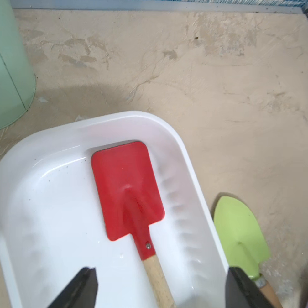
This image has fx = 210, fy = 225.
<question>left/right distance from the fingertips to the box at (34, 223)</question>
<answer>It comes to 12.2 centimeters to the left.</answer>
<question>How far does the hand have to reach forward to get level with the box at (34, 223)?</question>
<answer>Approx. 9.1 centimeters.</answer>
